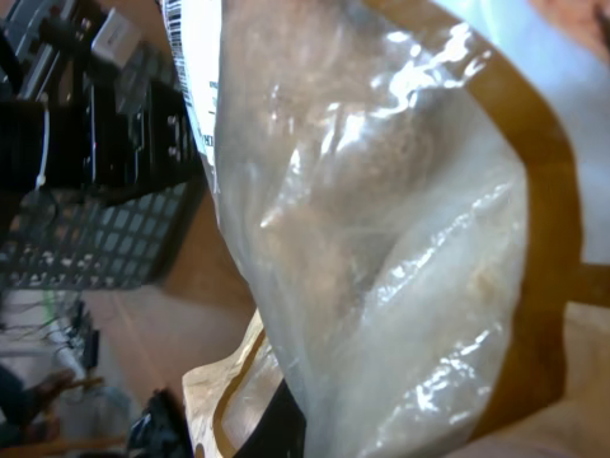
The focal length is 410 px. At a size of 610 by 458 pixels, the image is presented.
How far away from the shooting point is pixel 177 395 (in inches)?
24.78

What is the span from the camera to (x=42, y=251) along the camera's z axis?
1.857 feet

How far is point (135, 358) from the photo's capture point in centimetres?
72.4

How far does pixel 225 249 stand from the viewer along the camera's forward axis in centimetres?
64.4

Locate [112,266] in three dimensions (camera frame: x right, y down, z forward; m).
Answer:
(-0.285, 0.056, 0.641)

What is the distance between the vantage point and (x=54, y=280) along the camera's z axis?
1.943 feet

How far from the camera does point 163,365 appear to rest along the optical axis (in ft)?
2.198

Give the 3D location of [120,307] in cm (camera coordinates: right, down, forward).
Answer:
(-34.1, 14.5, 79.7)

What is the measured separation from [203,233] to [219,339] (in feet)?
0.580

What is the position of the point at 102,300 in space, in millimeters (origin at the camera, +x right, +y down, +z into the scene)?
(-396, 141, 845)

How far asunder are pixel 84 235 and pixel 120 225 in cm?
4.8

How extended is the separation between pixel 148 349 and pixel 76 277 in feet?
0.568

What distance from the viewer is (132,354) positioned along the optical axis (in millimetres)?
730

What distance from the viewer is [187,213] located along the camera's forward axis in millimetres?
695

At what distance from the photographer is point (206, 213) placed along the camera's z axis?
27.46 inches
